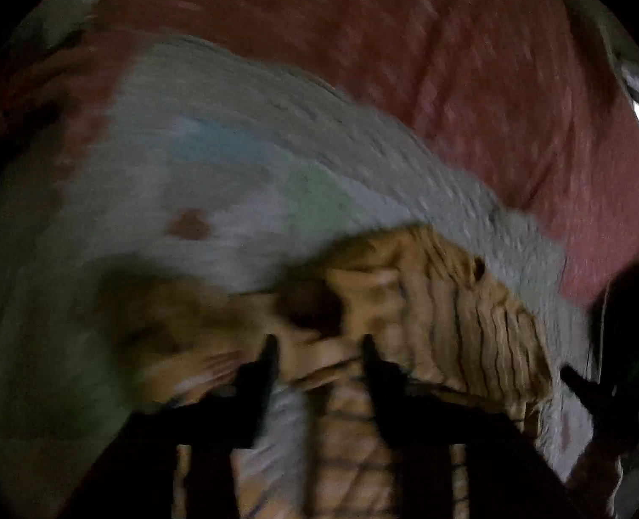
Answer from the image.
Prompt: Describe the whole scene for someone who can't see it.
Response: A dim, blurry view looks down on a crumpled yellowish striped piece of fabric lying on a pale grey textured cloth. A reddish fabric stretches across the top and right, and dark gripper fingers reach in from the bottom.

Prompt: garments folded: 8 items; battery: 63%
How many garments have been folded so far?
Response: 8 items

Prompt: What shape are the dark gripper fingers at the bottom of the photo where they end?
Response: They narrow to slim, pointed tips.

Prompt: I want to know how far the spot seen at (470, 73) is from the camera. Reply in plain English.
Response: The camera sees the spot seen at (470, 73) at a depth of 229 millimeters.

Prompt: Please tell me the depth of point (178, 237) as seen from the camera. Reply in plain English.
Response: Looking through the camera, point (178, 237) is about 216 millimeters away.

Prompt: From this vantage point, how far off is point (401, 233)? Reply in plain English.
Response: The range from the camera to point (401, 233) is 297 millimeters.

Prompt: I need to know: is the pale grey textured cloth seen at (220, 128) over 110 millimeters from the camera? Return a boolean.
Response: true

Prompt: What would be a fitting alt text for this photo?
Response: Dark gripper fingers reach over a rumpled striped yellowish fabric on a pale cloth in low light.

